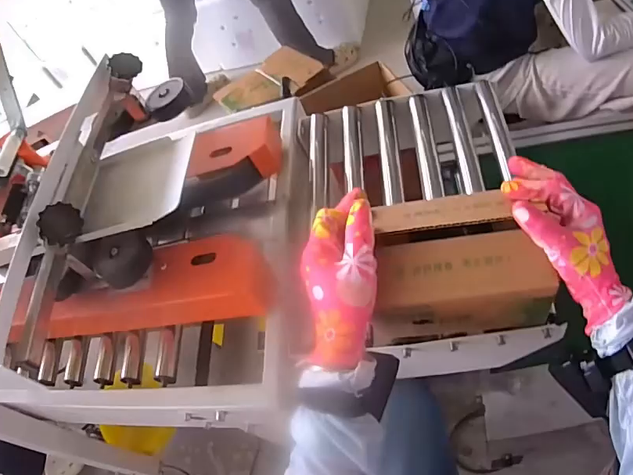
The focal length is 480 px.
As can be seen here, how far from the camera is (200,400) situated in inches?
21.86

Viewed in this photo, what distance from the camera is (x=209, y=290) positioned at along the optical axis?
22.82 inches

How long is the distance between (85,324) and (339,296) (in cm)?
46.0

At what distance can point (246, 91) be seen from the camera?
129.1cm

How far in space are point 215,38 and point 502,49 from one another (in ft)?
4.019

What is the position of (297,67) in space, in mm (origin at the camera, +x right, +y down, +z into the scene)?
(-49, -460, 1242)

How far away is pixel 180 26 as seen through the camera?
1518mm

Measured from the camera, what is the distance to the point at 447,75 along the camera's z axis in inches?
41.11

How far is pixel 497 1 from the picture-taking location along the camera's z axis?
86.9 centimetres

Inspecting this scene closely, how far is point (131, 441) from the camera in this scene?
948 mm

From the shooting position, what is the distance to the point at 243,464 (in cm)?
105.7

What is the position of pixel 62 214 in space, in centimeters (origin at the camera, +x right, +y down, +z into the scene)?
(-29.8, -3.2, 51.0)

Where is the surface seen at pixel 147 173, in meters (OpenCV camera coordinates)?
(-0.223, -0.087, 0.607)

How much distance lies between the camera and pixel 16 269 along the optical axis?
1.543ft
